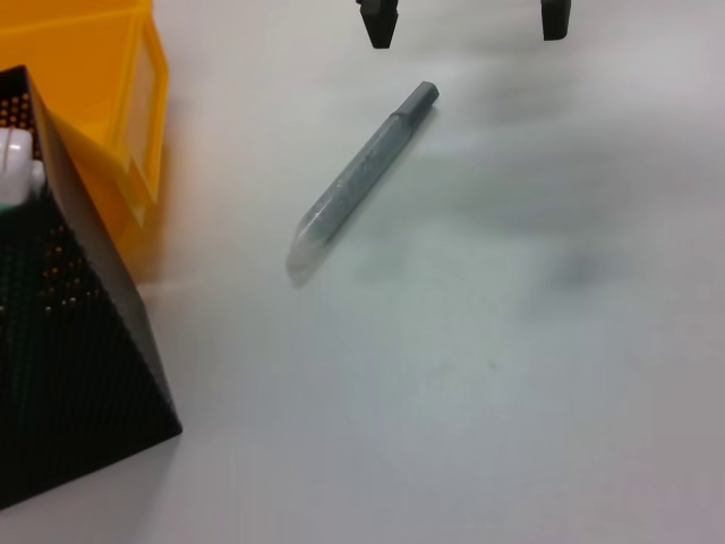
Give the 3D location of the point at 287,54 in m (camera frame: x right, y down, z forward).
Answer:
(-0.040, -0.132, 0.415)

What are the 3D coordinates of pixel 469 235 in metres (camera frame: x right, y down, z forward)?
(0.049, -0.017, 0.296)

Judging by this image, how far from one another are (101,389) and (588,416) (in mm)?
157

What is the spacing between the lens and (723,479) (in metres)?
0.213

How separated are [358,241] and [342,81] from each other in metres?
0.130

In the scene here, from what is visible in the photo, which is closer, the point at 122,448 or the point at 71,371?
the point at 71,371

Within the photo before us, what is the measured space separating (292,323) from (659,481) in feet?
0.457

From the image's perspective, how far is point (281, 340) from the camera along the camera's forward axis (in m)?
0.268

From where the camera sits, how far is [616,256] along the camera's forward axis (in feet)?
0.914

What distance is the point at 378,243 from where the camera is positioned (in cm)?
29.9

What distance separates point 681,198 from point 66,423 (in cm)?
25.4

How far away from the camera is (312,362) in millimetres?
260

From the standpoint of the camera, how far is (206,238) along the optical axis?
313mm

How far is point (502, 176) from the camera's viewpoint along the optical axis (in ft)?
1.047

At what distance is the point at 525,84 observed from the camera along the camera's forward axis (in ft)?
1.203

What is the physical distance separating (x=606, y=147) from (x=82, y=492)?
263 mm

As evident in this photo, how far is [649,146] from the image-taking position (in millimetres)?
321

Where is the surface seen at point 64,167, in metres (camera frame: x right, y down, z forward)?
(-0.087, -0.032, 0.208)

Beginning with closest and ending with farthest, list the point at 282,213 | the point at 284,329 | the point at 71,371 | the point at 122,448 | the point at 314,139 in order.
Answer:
the point at 71,371, the point at 122,448, the point at 284,329, the point at 282,213, the point at 314,139

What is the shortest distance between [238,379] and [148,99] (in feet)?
0.482

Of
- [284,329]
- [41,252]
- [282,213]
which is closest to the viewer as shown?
[41,252]

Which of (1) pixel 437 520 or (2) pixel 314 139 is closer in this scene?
(1) pixel 437 520

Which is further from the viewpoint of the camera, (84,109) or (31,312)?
(84,109)
